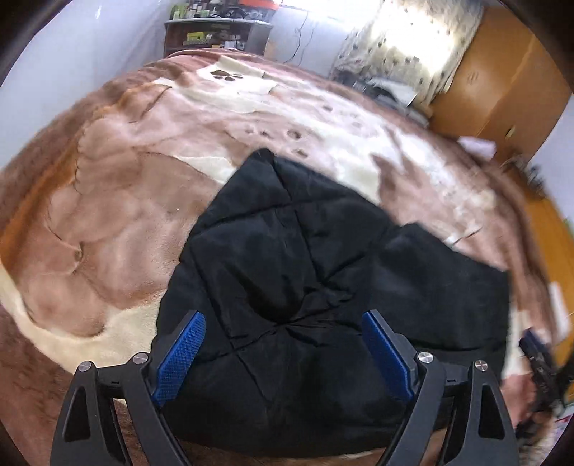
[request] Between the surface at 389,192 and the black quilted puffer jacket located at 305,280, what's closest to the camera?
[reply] The black quilted puffer jacket located at 305,280
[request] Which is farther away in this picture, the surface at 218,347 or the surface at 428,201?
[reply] The surface at 428,201
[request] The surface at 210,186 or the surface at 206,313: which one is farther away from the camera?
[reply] The surface at 210,186
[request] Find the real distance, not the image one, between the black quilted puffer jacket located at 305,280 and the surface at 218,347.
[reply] 8.4 centimetres
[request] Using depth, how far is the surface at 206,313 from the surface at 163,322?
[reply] 3.5 centimetres
